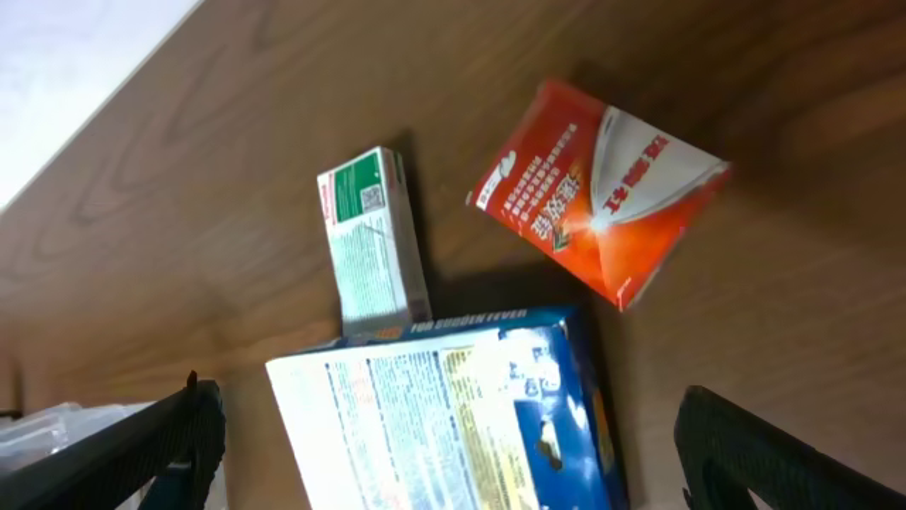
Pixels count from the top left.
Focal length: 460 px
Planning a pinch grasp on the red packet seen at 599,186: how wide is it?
About 83 millimeters, judging by the image.
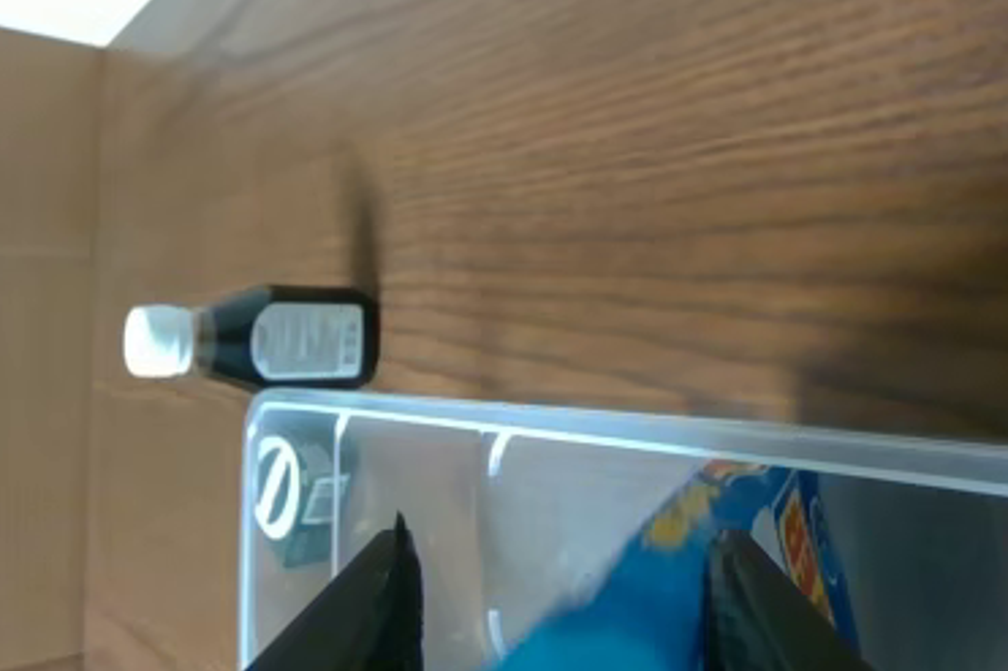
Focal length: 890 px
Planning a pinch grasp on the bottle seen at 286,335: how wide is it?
About 44 millimeters, judging by the image.
